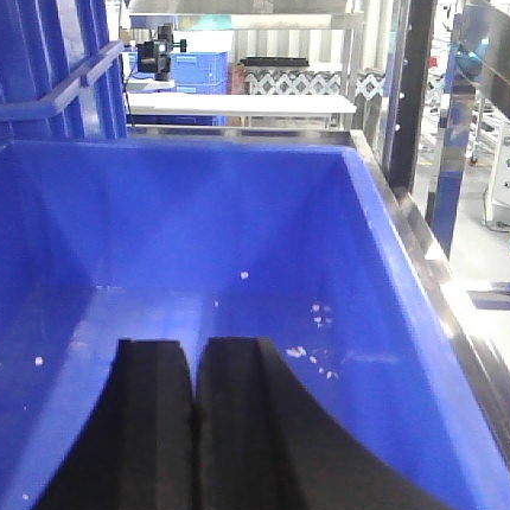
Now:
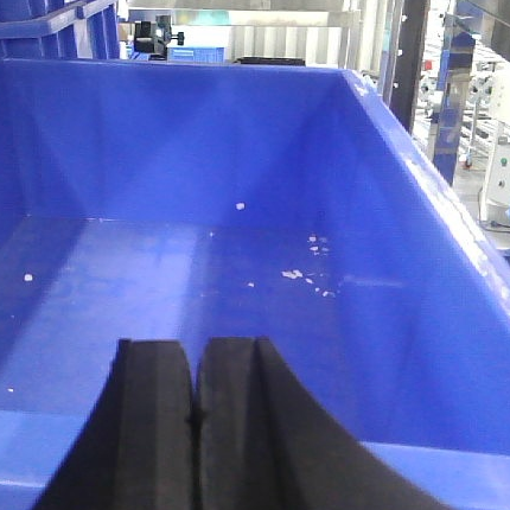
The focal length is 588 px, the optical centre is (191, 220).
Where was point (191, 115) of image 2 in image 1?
[195, 192]
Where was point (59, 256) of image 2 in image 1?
[69, 333]
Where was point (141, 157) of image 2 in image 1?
[147, 230]
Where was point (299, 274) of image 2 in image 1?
[303, 352]
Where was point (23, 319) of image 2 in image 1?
[35, 411]
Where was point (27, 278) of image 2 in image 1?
[38, 361]
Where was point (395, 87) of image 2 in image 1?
[397, 129]
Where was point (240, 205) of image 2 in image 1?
[244, 274]
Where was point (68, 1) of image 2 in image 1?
[71, 65]
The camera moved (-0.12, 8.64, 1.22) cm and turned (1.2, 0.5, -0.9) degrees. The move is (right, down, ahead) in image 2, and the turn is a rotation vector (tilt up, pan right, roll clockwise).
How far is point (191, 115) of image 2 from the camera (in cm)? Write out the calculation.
In image 1: (195, 192)
Lens distortion: small
Corrected for the turn = (195, 192) rotated by (-1.2, -0.5, 0.9) degrees = (190, 204)
Parallax in y = 204 - 115 = 89 px
Pixels from centre = 204 - 220 = -16 px
Depth = (focal length * move down - pixels from centre * move ahead) / parallax = (588 * 8.64 - (-16) * 1.22) / 89 = (5080.32 - (-19.52)) / 89 = 5099.84 / 89 = 57.3 cm
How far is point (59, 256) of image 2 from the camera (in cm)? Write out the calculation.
In image 1: (69, 333)
Lens distortion: small
Corrected for the turn = (69, 333) rotated by (-1.2, -0.5, 0.9) degrees = (61, 344)
Parallax in y = 344 - 256 = 88 px
Pixels from centre = 344 - 220 = 124 px
Depth = (focal length * move down - pixels from centre * move ahead) / parallax = (588 * 8.64 - 124 * 1.22) / 88 = (5080.32 - 151.28) / 88 = 4929.04 / 88 = 56.0 cm
